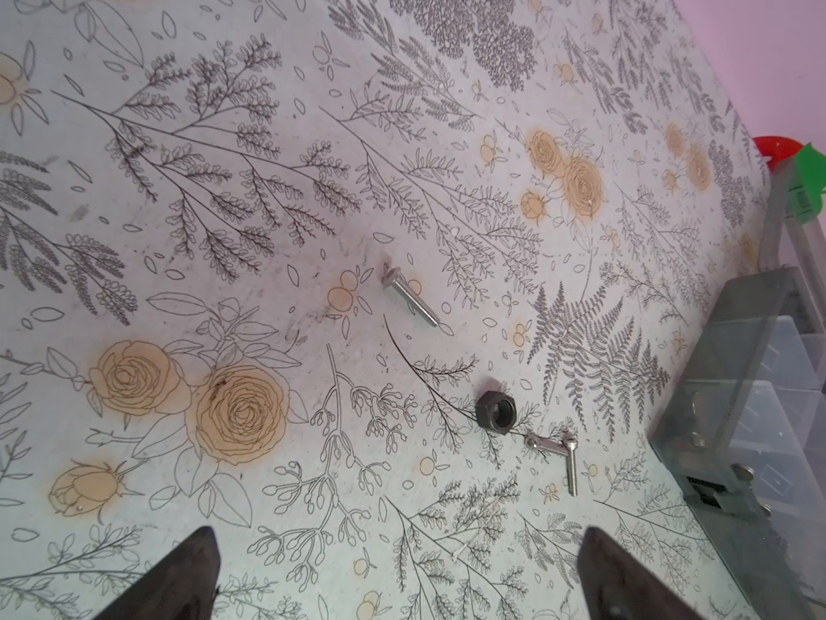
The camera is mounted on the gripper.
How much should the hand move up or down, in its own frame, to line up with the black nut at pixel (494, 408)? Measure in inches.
down 1.5

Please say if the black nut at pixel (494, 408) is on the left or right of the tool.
right

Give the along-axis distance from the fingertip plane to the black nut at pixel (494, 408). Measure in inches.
4.0

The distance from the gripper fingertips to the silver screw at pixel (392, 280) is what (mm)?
117

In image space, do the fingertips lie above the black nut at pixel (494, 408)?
no

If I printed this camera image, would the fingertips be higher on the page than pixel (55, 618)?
yes

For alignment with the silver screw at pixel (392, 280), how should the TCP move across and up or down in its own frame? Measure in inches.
left 0.2, up 1.0

